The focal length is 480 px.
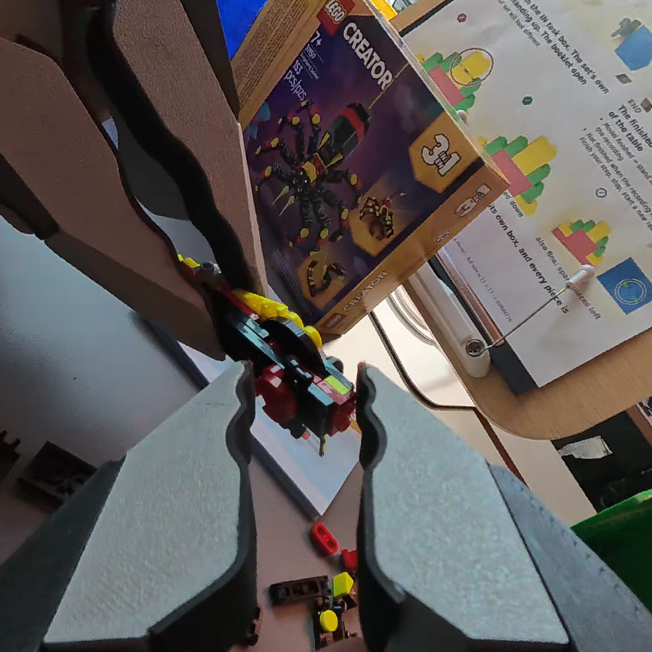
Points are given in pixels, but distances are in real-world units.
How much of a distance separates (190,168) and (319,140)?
18.7 cm

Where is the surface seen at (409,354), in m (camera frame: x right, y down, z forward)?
(0.071, 0.030, 0.417)

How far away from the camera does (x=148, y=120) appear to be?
14.2cm

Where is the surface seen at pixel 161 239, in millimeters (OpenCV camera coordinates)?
(-48, -23, 141)

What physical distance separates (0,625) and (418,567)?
0.059 meters

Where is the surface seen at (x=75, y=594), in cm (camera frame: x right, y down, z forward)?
(-3.6, 3.9, 6.1)

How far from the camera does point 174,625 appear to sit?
0.187 ft

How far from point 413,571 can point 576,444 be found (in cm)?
218.9

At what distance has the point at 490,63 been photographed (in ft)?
1.291

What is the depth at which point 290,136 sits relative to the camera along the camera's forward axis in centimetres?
33.7

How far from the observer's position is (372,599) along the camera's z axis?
0.222 ft

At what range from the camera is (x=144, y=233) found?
13.8cm

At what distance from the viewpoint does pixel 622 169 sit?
34.7 centimetres

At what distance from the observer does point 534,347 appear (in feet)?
1.045

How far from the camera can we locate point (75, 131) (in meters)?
0.127
